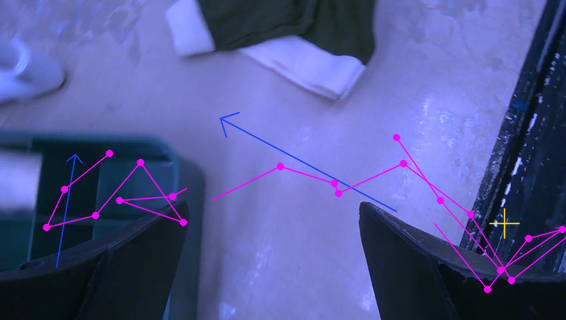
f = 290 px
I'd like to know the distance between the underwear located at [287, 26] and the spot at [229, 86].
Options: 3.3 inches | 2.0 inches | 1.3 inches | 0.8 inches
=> 3.3 inches
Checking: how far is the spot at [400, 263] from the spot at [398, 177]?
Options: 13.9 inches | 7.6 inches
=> 7.6 inches
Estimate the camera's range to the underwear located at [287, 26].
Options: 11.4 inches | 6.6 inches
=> 11.4 inches
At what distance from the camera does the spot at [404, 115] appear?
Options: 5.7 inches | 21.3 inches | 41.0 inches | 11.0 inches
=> 11.0 inches
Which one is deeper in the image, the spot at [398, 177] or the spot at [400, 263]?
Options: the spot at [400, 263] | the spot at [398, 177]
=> the spot at [398, 177]
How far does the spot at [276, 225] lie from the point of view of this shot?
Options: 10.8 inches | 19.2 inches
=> 10.8 inches
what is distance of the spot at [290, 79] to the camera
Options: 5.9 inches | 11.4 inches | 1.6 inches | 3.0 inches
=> 11.4 inches
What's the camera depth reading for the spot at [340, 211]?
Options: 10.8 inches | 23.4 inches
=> 10.8 inches
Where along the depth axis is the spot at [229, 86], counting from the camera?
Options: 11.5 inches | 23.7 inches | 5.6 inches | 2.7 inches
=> 11.5 inches
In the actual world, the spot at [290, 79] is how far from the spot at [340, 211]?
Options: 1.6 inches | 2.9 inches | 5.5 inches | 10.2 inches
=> 5.5 inches
